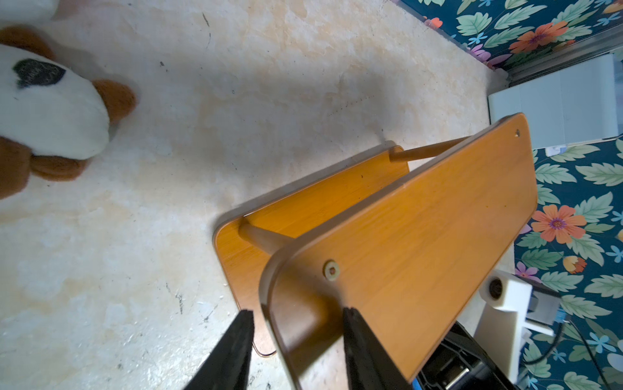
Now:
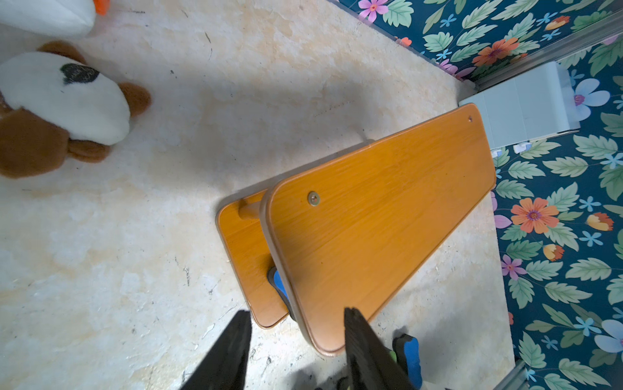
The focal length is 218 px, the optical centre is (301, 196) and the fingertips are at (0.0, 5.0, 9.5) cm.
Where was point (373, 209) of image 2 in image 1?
[404, 267]
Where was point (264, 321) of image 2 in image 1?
[263, 350]
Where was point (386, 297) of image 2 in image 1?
[411, 373]
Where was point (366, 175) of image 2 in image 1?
[397, 225]
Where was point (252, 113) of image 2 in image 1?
[257, 113]
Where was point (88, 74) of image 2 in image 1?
[51, 74]
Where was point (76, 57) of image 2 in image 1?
[39, 48]
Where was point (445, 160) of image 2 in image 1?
[487, 189]
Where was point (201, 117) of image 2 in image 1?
[197, 119]
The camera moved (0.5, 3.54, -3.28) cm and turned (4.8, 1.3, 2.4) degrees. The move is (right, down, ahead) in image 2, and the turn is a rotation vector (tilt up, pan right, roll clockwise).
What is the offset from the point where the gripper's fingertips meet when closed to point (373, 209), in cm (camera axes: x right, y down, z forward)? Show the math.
Match in image 1: (404, 267)
Lens distortion: small
With the camera's turn undone = (404, 267) rotated by (-4.8, -1.3, -2.4) degrees = (404, 282)
Parallax in y = 282 - 209 = 73 px
Pixels from centre = 282 - 196 = 86 px
Depth = (focal length * move down - pixels from centre * move ahead) / parallax = (218 * 3.54 - 86 * (-3.28)) / 73 = (771.72 - (-282.08)) / 73 = 1053.8 / 73 = 14.4 cm
Right of the camera = (x - centre x) * depth / focal length = (373 - 301) * 14.4 / 218 = 4.8 cm
Down from the camera = (y - centre y) * depth / focal length = (209 - 196) * 14.4 / 218 = 0.9 cm
Offset = (right, down, depth) - fingertips = (4.8, 0.9, 14.4) - (0.0, 5.0, 9.5) = (4.8, -4.1, 4.9) cm
Between the fingers? no
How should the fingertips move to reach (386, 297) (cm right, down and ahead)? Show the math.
Match in image 1: (411, 373)
Lens distortion: small
With the camera's turn undone = (411, 373) rotated by (-4.8, -1.3, -2.4) degrees = (421, 398)
Parallax in y = 398 - 297 = 101 px
Pixels from centre = 398 - 196 = 202 px
Depth = (focal length * move down - pixels from centre * move ahead) / parallax = (218 * 3.54 - 202 * (-3.28)) / 101 = (771.72 - (-662.56)) / 101 = 1434.28 / 101 = 14.2 cm
Right of the camera ≈ 5.6 cm
Down from the camera ≈ 6.2 cm
Offset = (right, down, depth) - fingertips = (5.6, 6.2, 14.2) - (0.0, 5.0, 9.5) = (5.6, 1.2, 4.7) cm
Between the fingers? no
